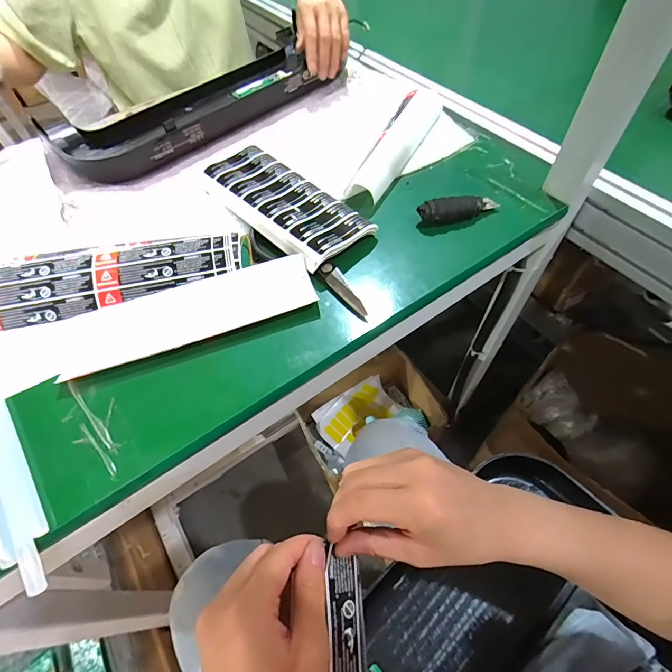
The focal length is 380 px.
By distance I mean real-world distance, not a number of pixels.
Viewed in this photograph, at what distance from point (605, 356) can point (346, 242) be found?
747 millimetres

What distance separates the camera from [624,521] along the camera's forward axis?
0.30 metres

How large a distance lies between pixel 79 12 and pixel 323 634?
0.99 m

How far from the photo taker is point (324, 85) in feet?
2.04

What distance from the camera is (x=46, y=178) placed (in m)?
0.52

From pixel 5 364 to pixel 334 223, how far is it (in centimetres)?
35.5

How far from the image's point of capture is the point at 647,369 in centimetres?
79.0

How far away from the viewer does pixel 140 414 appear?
0.34 metres

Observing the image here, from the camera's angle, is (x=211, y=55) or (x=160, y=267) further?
(x=211, y=55)

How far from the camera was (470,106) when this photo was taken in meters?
0.57

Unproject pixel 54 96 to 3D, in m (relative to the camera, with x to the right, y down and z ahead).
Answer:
(-1.292, -1.098, 1.748)

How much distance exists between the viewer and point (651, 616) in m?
0.28

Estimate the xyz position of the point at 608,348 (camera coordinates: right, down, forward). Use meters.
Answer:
(0.588, 0.027, 0.824)

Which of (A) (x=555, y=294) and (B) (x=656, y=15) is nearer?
(B) (x=656, y=15)

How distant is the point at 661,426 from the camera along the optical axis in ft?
2.85

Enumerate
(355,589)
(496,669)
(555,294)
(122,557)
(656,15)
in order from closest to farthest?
(355,589)
(656,15)
(496,669)
(122,557)
(555,294)

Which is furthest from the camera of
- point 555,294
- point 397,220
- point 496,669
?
point 555,294

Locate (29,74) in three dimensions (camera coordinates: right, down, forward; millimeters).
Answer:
(-561, -479, 697)

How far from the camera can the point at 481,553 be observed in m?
0.24

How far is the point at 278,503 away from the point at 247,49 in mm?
1118

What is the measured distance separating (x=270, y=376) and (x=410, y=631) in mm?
294

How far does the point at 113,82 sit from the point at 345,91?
1.729 ft
